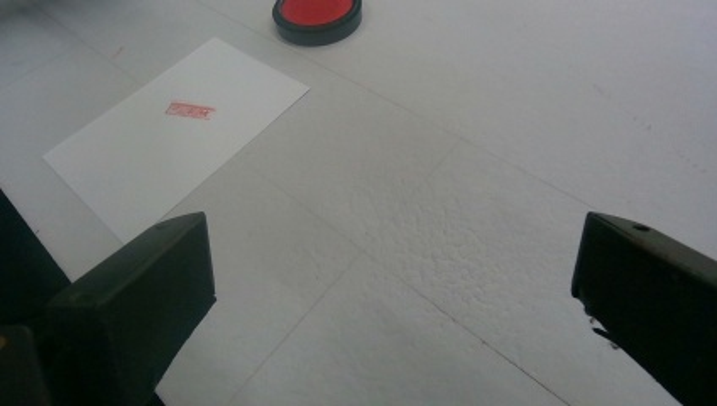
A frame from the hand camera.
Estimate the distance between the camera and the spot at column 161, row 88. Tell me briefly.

Its depth is about 26.2 centimetres.

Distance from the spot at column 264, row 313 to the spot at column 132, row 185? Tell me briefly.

Best guess: 12.0 centimetres.

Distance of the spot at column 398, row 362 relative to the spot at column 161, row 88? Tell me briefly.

Approximately 24.2 centimetres.

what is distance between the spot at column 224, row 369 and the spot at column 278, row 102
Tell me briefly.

It's about 16.4 centimetres.

